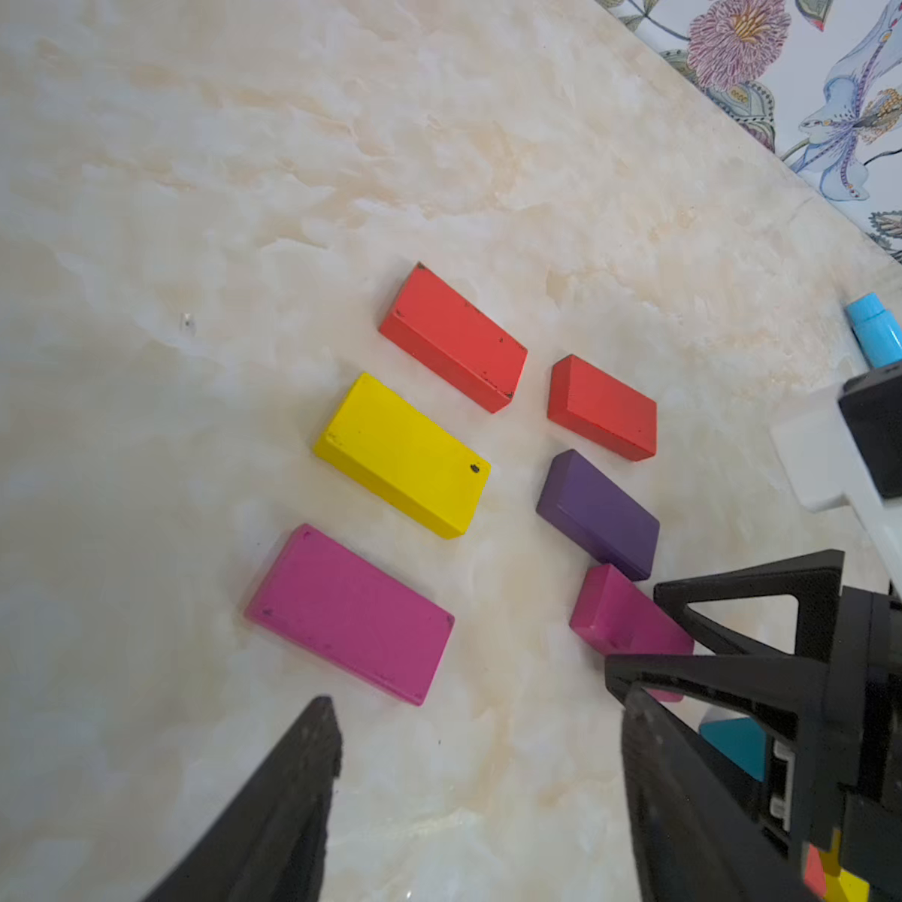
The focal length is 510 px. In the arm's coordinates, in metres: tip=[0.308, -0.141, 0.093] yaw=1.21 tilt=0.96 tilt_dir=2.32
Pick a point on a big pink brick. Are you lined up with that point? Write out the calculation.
Big pink brick: at (350, 612)
Going straight down, the gripper lands at: (340, 691)
Offset right in the picture ≈ -0.004 m
Offset up in the picture ≈ 0.021 m
Picture right, in the arm's axes = (cos(yaw), sin(yaw)) = (cos(1.21), sin(1.21)) = (0.353, 0.936)
Picture up, in the arm's axes = (-sin(yaw), cos(yaw)) = (-0.936, 0.353)
Move = offset right × picture right + offset up × picture up = -0.004 × (0.353, 0.936) + 0.021 × (-0.936, 0.353) = (-0.021, 0.004) m
Target = tip + move = (0.308, -0.141) + (-0.021, 0.004) = (0.287, -0.137) m
Distance to move = √((-0.021)² + 0.004²) = 0.021 m
Lined up (within 0.02 m)? 0.021 ≥ 0.02, so no
